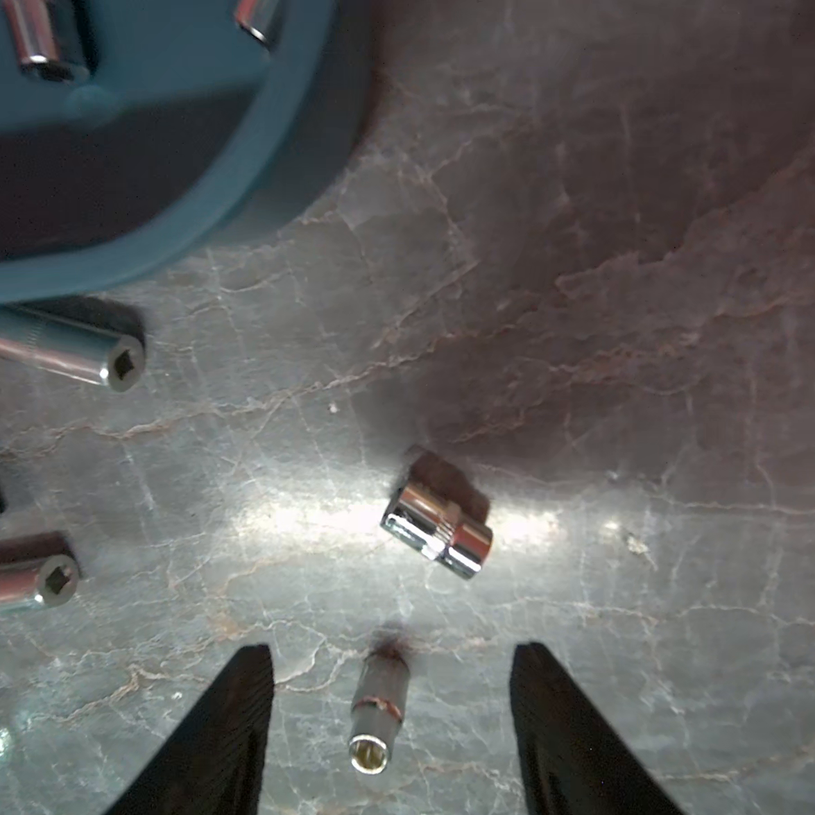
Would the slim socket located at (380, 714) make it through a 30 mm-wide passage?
yes
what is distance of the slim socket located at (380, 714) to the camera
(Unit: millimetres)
Its depth is about 138 mm.
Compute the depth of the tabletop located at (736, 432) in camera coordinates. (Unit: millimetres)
Somewhere near 123 mm.
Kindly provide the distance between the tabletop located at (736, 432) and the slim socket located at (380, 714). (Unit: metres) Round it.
The distance is about 0.12 m.
